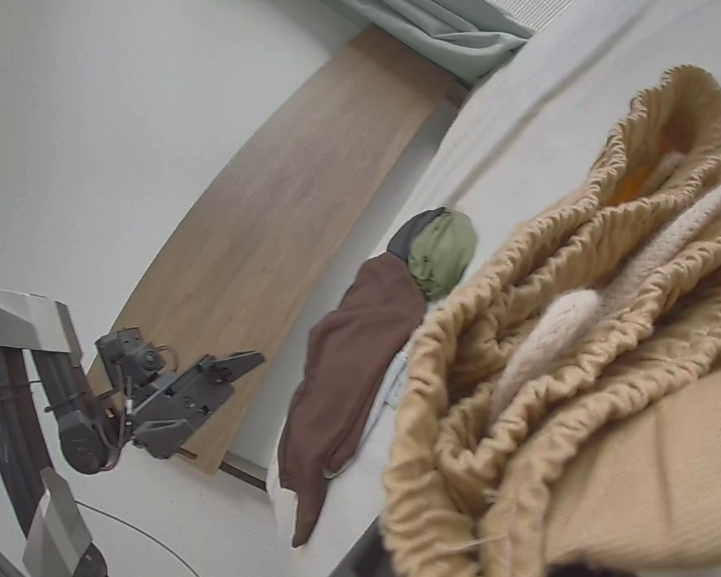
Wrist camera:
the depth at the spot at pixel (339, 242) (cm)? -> Roughly 103.1 cm.
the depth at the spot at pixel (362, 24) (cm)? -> Roughly 118.6 cm.
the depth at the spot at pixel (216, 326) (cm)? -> Roughly 93.2 cm.
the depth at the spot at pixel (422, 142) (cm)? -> Roughly 121.2 cm.
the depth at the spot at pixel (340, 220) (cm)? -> Roughly 104.3 cm.
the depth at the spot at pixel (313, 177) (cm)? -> Roughly 104.9 cm.
